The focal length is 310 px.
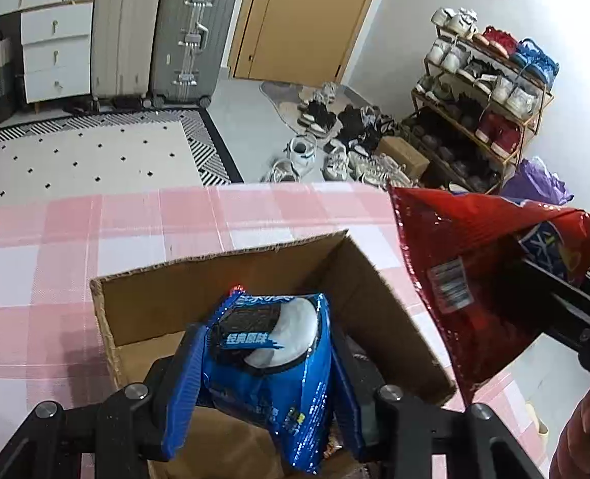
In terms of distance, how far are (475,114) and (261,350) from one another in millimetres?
2358

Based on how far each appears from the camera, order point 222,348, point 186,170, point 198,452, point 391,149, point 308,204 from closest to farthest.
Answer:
point 222,348 < point 198,452 < point 308,204 < point 186,170 < point 391,149

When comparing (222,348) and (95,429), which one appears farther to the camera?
(222,348)

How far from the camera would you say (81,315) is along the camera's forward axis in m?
0.28

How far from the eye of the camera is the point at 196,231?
40.4 cm

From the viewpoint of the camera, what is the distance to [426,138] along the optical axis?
7.129 ft

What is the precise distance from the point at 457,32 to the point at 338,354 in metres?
2.49

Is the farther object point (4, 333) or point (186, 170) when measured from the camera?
point (186, 170)

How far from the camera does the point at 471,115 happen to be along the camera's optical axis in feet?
6.07

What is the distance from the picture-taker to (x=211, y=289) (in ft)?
0.89

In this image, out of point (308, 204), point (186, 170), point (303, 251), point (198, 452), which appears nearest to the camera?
point (198, 452)

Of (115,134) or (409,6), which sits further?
(409,6)

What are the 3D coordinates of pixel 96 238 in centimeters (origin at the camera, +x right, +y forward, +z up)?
(-26.4, 35.9, 0.3)

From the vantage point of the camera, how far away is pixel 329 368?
3.72 inches

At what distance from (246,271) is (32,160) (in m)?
1.53

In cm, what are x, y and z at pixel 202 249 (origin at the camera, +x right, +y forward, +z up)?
(-11.9, 39.0, -1.2)

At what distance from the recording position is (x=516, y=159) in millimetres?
1626

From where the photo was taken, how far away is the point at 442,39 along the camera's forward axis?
1.83 metres

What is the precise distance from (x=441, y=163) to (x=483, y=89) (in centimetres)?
64.9

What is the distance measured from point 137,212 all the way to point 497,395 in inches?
24.07

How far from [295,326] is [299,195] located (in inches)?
17.88

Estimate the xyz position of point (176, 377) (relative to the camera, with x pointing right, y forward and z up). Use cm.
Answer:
(-3.3, 7.7, -3.9)

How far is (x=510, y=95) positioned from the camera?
4.753ft
